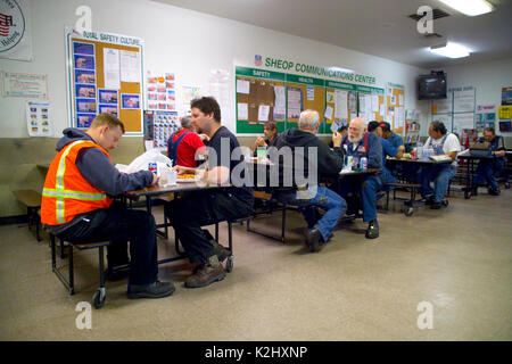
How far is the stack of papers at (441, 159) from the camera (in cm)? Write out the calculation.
Edges: (429, 159), (450, 158)
Real size ≈ 31.3 cm
Apparent size = √((450 - 429)² + (159 - 158)²) = 21 px
Focal length ≈ 350 px
Distance from the camera = focal length × real size / apparent size = 350 × 31.3 / 21 = 521.7 cm
